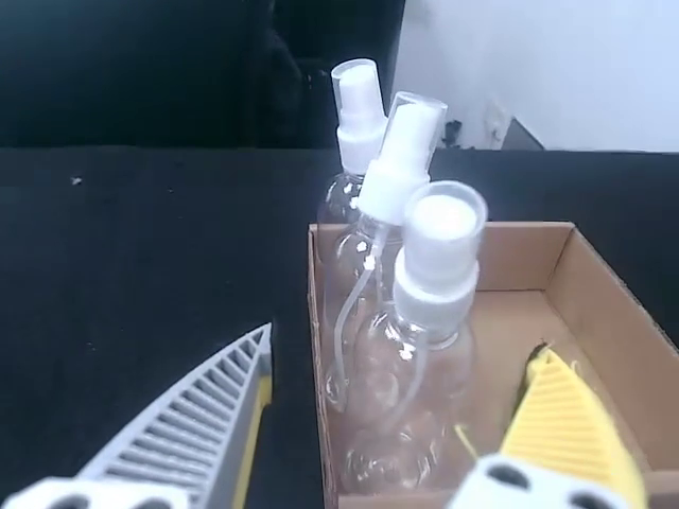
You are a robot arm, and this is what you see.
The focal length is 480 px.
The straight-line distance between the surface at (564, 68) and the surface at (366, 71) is 1.311 m.
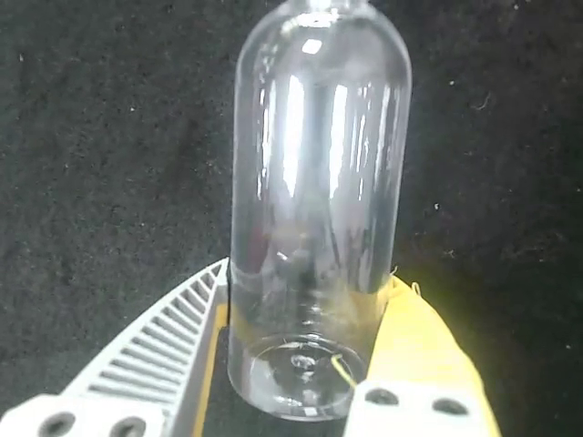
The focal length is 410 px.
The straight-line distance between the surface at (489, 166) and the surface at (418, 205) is 0.025 m.
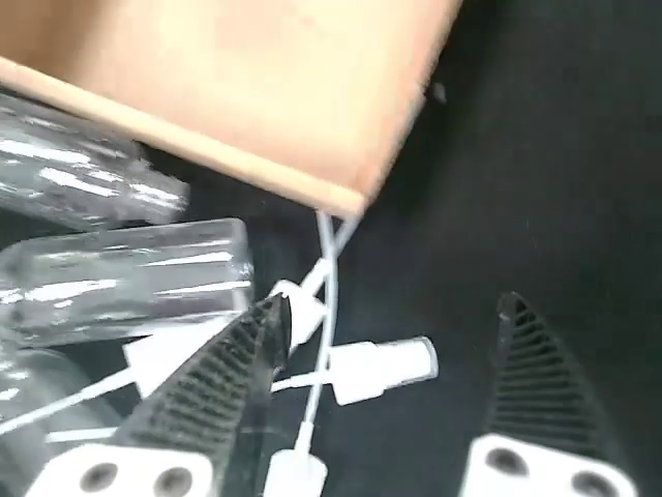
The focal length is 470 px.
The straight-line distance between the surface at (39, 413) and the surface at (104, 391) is 0.024 m.
